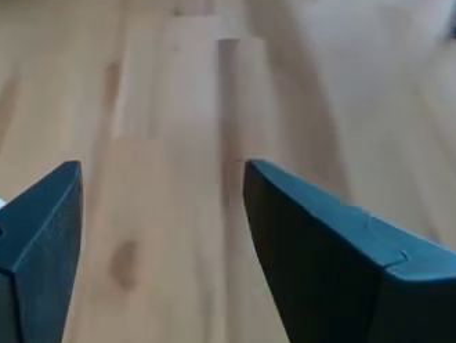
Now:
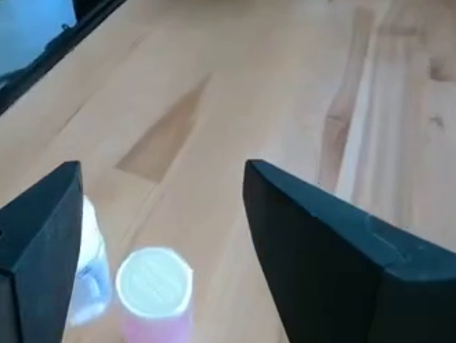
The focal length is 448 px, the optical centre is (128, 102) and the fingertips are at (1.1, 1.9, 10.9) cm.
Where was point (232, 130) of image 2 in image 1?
[44, 100]
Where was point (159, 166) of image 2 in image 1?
out of view
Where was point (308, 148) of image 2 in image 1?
[94, 97]
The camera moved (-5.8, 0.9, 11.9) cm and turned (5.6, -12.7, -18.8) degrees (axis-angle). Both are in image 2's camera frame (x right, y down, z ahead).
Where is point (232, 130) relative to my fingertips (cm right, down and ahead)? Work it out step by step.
Match in image 1: (44, 100)
Lens distortion: small
Corrected for the turn = (44, 100) rotated by (-5.6, 12.7, 18.8) degrees = (140, 132)
Disparity in x = 140 - 232 = -92 px
Pixels from centre = 140 - 128 = 12 px
Depth = (focal length * move right - pixels from centre * move ahead) / disparity = (448 * (-5.8) - 12 * 11.9) / (-92) = (-2598.4 - 142.8) / (-92) = -2741.2 / (-92) = 29.8 cm
Right of the camera = (x - centre x) * depth / focal length = (232 - 128) * 29.8 / 448 = 6.9 cm
Down from the camera = (y - centre y) * depth / focal length = (130 - 102) * 29.8 / 448 = 1.9 cm
Offset = (right, down, depth) - fingertips = (6.9, 1.9, 29.8) - (1.1, 1.9, 10.9) = (5.8, 0.0, 18.9) cm
If I closed now, would that point be between the fingertips? no
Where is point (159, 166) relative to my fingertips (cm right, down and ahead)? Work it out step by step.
Match in image 1: out of view, so can't triangulate
Depth ≈ 27.7 cm
Right of the camera = (x - centre x) * depth / focal length = (159 - 128) * 27.7 / 448 = 1.9 cm
Down from the camera = (y - centre y) * depth / focal length = (166 - 102) * 27.7 / 448 = 4.0 cm
Offset = (right, down, depth) - fingertips = (1.9, 4.0, 27.7) - (1.1, 1.9, 10.9) = (0.8, 2.1, 16.8) cm
If I closed now, would that point be between the fingertips? no
